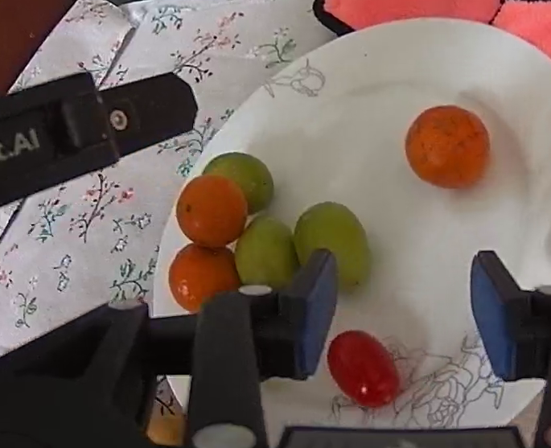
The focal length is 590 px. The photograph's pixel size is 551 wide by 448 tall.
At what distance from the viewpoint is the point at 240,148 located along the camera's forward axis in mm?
297

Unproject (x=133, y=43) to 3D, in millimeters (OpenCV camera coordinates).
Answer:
(-116, -136, 449)

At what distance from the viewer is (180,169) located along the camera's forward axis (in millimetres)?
339

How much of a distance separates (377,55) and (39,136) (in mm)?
184

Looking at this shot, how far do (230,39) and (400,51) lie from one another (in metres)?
0.16

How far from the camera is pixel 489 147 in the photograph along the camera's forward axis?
0.21 m

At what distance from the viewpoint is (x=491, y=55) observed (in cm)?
22.7

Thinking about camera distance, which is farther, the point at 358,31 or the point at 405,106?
the point at 358,31

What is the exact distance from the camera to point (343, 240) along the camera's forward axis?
21.8 cm

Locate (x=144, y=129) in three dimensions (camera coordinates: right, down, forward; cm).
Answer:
(-3.3, -2.3, 14.6)

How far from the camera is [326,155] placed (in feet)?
0.89

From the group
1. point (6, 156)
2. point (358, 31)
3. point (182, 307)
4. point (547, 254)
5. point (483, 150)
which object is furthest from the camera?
point (358, 31)

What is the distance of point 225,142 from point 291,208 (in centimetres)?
5.8

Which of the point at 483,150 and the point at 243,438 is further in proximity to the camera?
the point at 483,150

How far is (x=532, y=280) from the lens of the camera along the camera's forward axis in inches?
7.18

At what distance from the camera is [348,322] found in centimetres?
22.6

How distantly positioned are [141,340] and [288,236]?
0.15 metres

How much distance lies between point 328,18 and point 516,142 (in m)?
0.13

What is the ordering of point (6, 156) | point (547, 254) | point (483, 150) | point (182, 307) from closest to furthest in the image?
point (6, 156)
point (547, 254)
point (483, 150)
point (182, 307)

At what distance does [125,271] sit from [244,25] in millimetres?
179

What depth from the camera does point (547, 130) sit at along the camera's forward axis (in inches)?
7.86

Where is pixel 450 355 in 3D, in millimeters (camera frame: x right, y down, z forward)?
(57, 46, 194)

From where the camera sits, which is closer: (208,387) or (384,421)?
(208,387)
